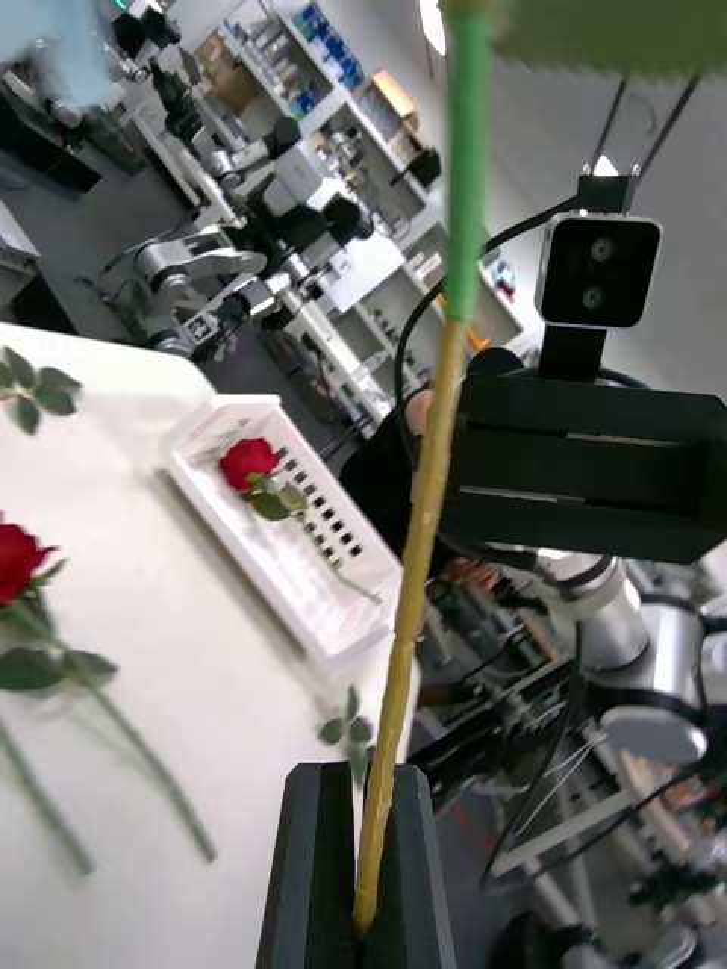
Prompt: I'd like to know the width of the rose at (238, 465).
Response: 2.1 inches

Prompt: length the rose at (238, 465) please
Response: 3.2 inches

